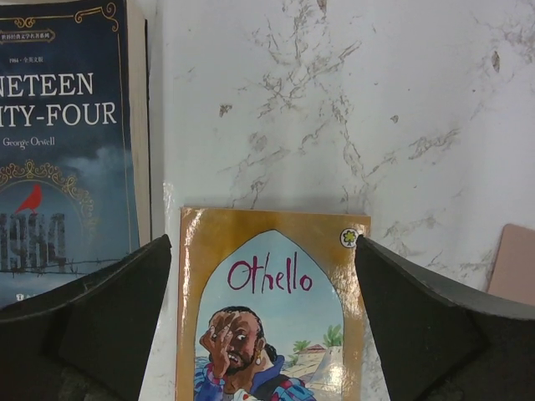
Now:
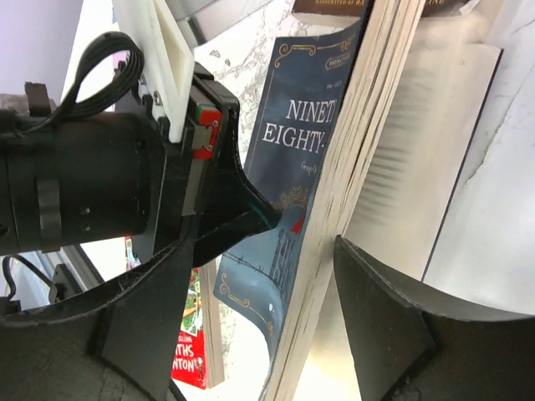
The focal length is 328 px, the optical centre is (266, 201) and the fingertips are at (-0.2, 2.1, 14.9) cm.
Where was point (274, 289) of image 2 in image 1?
[17, 278]
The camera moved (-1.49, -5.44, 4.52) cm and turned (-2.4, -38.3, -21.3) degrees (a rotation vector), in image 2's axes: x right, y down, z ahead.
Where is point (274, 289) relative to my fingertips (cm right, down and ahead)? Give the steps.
Same point in image 1: (17, 278)
Lens distortion: small
With the camera's turn undone = (17, 278) rotated by (2.4, 38.3, 21.3) degrees = (263, 210)
Parallax in y = 210 - 289 = -79 px
Pixels from centre = 210 - 201 = 9 px
Depth = (focal length * move down - pixels from centre * move ahead) / parallax = (328 * (-5.44) - 9 * 4.52) / (-79) = (-1784.32 - 40.68) / (-79) = -1825 / (-79) = 23.1 cm
Right of the camera = (x - centre x) * depth / focal length = (274 - 266) * 23.1 / 328 = 0.6 cm
Down from the camera = (y - centre y) * depth / focal length = (289 - 201) * 23.1 / 328 = 6.2 cm
Offset = (right, down, depth) - fingertips = (0.6, 6.2, 23.1) - (-0.2, 2.1, 14.9) = (0.8, 4.1, 8.2) cm
Would closing now pinch that exact spot? no
